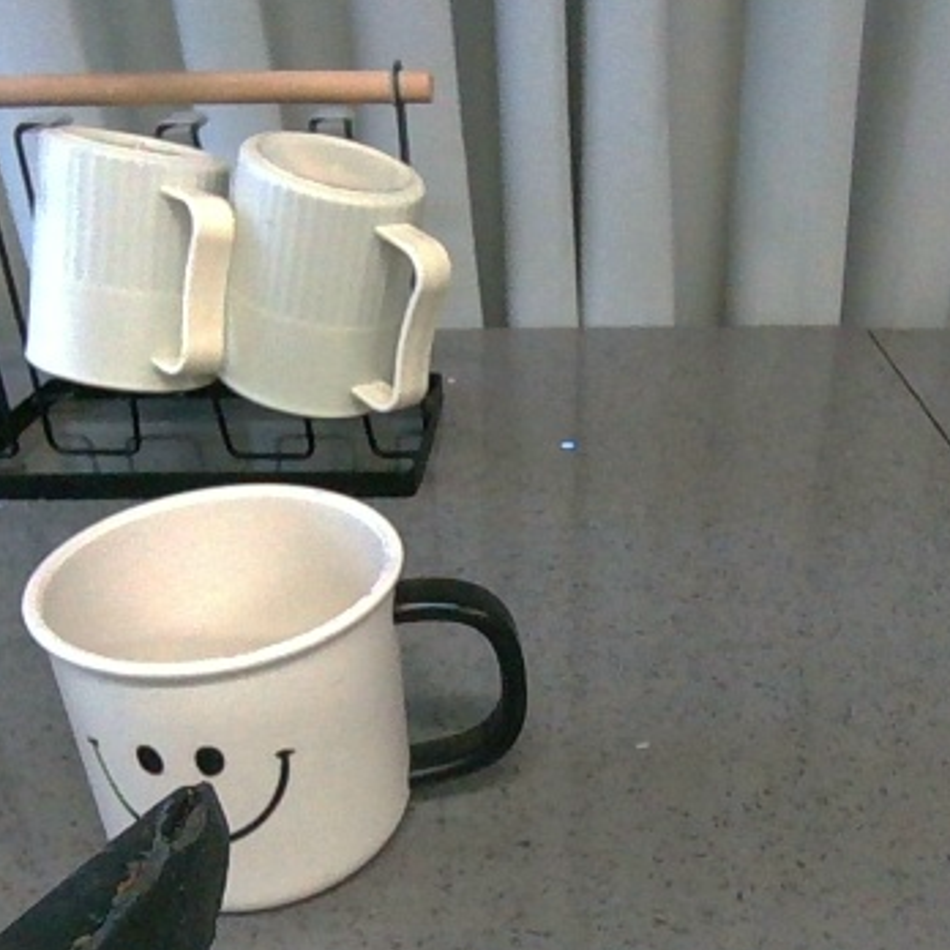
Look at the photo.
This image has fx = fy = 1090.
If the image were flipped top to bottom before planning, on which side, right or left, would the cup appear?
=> left
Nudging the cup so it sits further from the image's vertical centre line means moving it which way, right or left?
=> left
